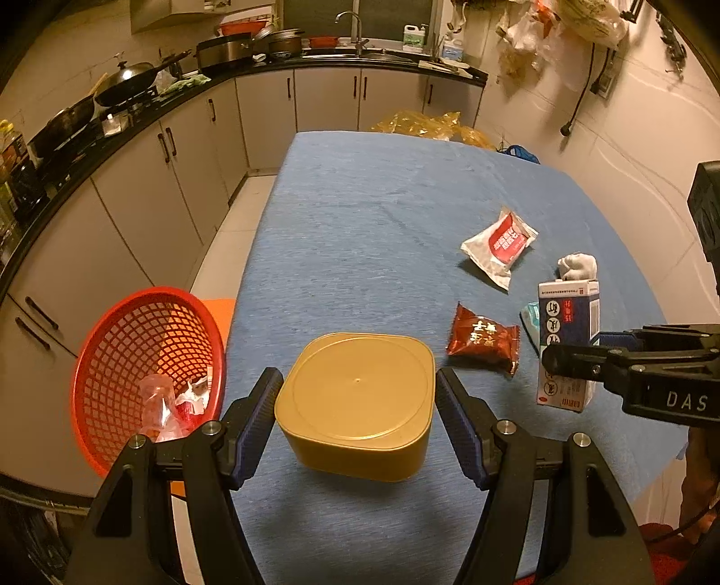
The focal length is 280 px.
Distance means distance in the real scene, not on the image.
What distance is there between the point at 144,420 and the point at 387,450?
322 millimetres

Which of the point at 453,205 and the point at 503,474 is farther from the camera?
the point at 453,205

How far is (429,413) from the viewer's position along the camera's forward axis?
0.298ft

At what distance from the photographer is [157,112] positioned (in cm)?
60.6

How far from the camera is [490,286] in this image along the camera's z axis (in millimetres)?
271

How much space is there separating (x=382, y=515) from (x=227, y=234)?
1.445 m

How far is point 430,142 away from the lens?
19.05 inches

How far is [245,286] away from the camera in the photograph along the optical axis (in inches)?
9.83

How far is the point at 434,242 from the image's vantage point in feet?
0.997

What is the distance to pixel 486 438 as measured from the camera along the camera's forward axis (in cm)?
6.7

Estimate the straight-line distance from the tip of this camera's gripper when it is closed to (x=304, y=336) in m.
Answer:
0.104

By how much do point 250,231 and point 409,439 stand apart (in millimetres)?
1435

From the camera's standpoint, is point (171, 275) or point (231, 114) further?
point (231, 114)

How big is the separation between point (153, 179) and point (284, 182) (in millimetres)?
752

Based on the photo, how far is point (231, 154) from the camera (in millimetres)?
1315

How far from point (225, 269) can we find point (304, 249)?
1060 mm

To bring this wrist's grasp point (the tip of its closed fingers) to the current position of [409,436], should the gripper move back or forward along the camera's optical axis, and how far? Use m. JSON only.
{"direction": "back", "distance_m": 0.047}

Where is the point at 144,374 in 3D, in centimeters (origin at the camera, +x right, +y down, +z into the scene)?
(-27.2, 9.7, 26.4)

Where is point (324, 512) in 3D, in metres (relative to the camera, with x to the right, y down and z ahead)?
(-0.023, 0.146, 0.144)

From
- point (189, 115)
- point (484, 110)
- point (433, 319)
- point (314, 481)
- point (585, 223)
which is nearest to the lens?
point (314, 481)

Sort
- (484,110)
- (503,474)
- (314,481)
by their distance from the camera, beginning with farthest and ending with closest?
1. (484,110)
2. (314,481)
3. (503,474)

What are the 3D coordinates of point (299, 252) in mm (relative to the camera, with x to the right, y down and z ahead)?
(-60, -47, 279)

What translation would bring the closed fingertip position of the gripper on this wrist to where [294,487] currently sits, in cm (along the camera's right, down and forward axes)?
(-4.4, 9.5, 2.3)

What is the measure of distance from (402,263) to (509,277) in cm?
12.4

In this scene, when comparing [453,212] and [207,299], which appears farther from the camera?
[207,299]

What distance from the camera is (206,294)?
1091 mm

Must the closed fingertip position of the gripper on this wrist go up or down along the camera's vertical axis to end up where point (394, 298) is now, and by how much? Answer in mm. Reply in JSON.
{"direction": "up", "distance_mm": 34}
